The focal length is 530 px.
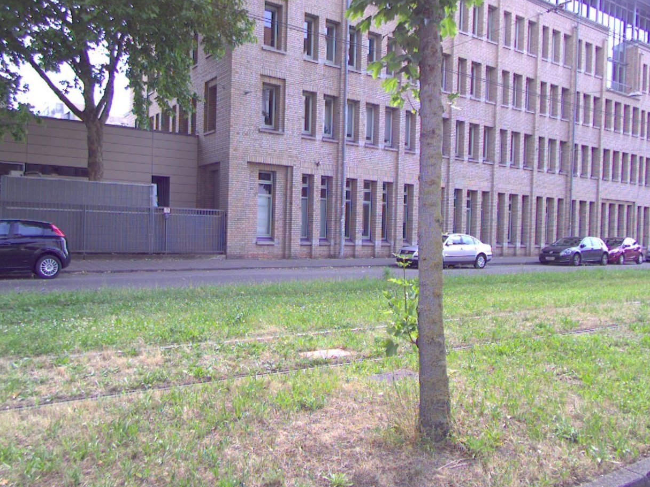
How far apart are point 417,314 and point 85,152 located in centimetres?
1474

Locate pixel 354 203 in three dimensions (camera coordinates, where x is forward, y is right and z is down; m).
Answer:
(25.22, 1.37, -1.80)

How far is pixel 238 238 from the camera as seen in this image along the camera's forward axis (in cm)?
2125

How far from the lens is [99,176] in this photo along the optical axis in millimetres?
18630

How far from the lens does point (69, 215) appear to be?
17374mm

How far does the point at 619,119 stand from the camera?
4029 centimetres

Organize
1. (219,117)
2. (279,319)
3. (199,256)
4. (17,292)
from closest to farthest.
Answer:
(279,319)
(17,292)
(199,256)
(219,117)

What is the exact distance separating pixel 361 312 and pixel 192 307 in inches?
105

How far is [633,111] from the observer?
40901 mm

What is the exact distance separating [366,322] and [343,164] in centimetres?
1749

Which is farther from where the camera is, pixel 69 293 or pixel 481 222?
pixel 481 222

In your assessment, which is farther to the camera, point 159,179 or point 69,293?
point 159,179

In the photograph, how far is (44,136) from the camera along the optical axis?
19.4 metres

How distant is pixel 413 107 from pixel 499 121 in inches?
1195

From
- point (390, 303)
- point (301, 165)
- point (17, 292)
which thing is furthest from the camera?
point (301, 165)

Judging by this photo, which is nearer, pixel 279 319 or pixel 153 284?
pixel 279 319

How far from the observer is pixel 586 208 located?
3819 cm

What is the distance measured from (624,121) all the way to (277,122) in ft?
97.2

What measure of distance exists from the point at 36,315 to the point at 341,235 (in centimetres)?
1835

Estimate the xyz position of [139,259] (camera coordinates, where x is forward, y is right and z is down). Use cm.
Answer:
(1761, -640, 53)

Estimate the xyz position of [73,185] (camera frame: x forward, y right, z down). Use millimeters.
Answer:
(17460, -8730, -1945)

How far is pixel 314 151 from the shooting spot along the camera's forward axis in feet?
77.2

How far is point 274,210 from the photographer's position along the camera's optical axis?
2258 cm
